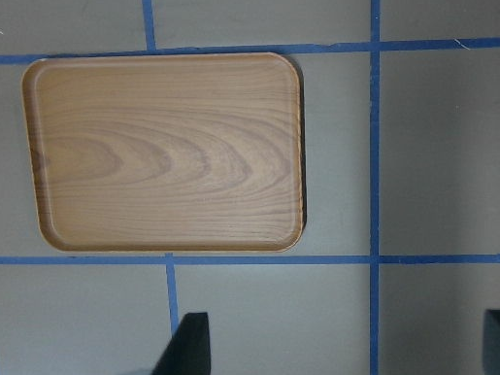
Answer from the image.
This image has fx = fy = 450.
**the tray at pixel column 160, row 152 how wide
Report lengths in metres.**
0.223 m, roughly.

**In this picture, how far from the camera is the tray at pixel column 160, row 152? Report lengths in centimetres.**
Its depth is about 51.2 cm.

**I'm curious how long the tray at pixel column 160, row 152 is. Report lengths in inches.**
Roughly 12.4 in at its longest.

